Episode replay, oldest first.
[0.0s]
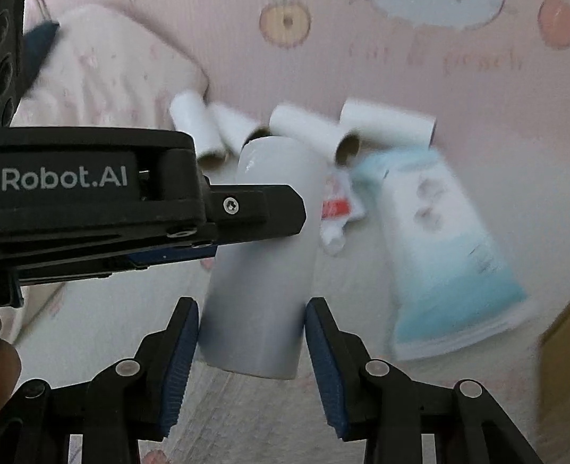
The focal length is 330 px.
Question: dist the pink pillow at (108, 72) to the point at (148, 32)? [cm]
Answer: about 10.0 cm

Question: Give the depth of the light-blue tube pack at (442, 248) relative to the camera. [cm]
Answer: about 19.7 cm

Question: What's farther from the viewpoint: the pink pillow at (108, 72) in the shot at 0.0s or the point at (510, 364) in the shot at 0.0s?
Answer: the pink pillow at (108, 72) in the shot at 0.0s

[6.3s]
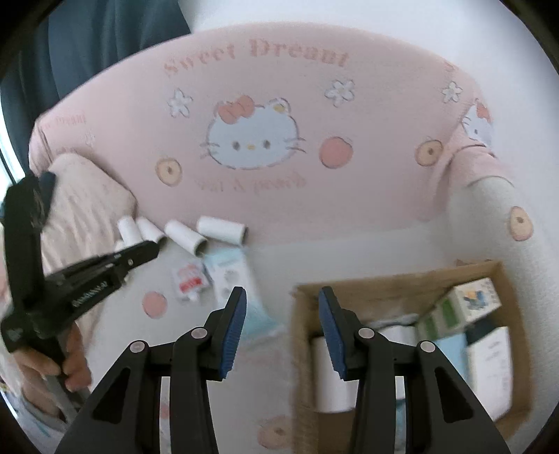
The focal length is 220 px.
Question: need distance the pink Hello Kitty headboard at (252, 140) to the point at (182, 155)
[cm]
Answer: about 15.4 cm

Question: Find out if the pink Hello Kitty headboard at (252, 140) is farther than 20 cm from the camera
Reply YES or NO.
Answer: YES

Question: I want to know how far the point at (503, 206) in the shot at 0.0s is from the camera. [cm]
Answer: about 26.0 cm

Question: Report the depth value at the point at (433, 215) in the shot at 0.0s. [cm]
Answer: about 21.4 cm

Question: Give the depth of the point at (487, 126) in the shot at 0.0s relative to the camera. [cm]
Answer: about 32.3 cm

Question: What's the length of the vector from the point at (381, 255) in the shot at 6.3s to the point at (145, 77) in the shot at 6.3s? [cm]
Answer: about 62.5 cm

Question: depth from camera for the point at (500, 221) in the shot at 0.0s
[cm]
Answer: about 24.9 cm

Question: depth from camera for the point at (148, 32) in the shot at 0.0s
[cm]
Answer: about 40.2 cm

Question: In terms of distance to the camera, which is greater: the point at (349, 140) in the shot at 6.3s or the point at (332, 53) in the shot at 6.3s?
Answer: the point at (349, 140) in the shot at 6.3s

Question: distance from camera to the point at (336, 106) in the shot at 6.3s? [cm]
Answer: about 34.5 cm

